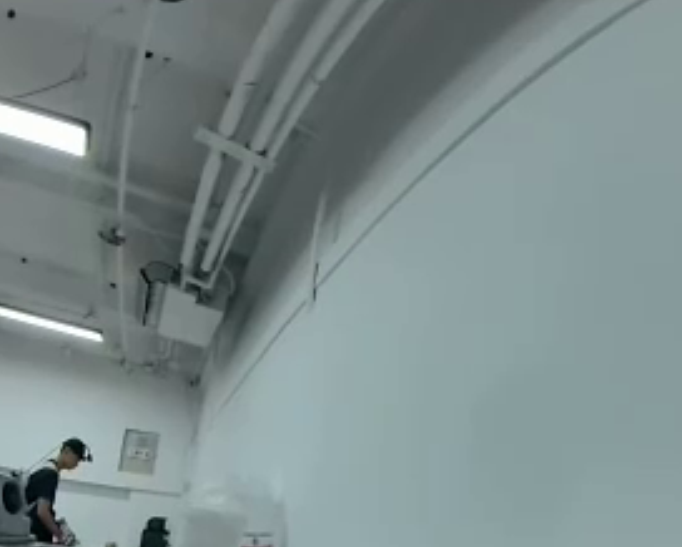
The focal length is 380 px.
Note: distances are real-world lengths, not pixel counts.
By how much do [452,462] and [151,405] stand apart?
235.20 inches

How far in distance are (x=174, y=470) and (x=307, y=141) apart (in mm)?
4742

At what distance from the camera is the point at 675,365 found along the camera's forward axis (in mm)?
324

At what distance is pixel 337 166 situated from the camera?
7.905 ft

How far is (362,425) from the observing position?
0.97m

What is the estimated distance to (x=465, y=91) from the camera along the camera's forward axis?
133.3 cm

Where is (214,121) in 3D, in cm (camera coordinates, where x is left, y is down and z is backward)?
(101.1, -119.6, -317.0)

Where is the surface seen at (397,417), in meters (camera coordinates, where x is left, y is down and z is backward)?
(-0.120, 0.329, -0.832)

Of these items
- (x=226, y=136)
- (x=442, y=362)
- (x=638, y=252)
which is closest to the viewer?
(x=638, y=252)

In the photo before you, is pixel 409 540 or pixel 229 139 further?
pixel 229 139

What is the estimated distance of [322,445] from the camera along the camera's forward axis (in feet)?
3.86

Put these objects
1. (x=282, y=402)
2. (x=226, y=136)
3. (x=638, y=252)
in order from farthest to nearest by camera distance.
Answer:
(x=226, y=136), (x=282, y=402), (x=638, y=252)

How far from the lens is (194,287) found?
367.1 centimetres

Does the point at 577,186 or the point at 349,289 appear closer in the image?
the point at 577,186

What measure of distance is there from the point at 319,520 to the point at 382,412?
1.487 feet

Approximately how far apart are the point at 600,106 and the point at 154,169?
11.693 feet

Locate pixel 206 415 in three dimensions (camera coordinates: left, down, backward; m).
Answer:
(1.689, 1.596, -4.507)

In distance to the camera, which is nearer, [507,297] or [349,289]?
[507,297]

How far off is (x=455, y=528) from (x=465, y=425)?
191mm

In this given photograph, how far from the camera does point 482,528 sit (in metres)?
0.48

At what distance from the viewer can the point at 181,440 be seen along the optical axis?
5.41 metres

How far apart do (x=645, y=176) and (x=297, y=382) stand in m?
1.46

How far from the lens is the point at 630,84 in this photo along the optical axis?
594 millimetres
